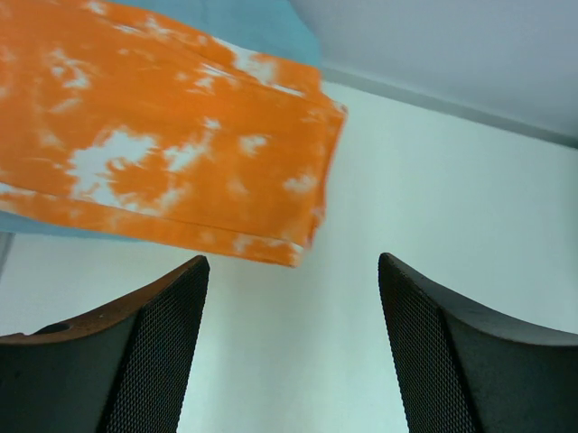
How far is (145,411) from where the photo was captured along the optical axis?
0.087 metres

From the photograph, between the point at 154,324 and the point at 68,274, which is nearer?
the point at 154,324

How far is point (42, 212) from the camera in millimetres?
299

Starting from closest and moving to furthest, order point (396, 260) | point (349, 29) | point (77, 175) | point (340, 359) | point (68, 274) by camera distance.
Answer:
point (396, 260) → point (77, 175) → point (68, 274) → point (340, 359) → point (349, 29)

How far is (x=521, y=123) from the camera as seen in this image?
0.559 meters

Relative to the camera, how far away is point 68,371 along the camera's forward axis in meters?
0.058

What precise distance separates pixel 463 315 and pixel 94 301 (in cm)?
35.2

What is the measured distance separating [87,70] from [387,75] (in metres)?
0.372

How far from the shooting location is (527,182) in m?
0.529

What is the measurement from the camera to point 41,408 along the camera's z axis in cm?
5.6

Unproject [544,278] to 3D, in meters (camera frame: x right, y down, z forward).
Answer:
(0.352, 0.086, 0.494)

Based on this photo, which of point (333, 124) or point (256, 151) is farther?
point (333, 124)

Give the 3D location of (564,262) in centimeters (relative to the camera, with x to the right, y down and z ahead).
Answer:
(39.3, 6.5, 51.0)

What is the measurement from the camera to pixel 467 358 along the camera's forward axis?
7.2 centimetres

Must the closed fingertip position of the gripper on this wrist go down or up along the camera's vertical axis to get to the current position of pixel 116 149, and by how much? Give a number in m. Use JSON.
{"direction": "up", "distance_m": 0.081}

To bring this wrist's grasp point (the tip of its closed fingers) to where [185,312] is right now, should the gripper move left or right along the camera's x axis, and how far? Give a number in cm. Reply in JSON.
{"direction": "left", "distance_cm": 3.4}

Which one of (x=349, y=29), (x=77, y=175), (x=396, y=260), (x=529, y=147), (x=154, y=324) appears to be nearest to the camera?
(x=154, y=324)

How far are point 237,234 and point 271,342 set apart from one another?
128 millimetres

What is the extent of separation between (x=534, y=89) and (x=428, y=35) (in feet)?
0.643

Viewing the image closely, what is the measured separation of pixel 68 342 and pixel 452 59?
51.9cm

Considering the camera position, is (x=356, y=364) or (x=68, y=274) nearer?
(x=68, y=274)

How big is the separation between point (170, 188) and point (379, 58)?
1.070ft

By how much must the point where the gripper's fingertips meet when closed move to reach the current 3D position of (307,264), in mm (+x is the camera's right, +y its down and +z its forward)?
(17, 35, 257)

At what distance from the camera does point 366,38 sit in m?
0.438

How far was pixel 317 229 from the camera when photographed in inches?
16.52

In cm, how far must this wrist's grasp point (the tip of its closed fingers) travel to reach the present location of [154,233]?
21.3

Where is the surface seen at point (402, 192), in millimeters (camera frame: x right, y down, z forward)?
(142, -33, 464)
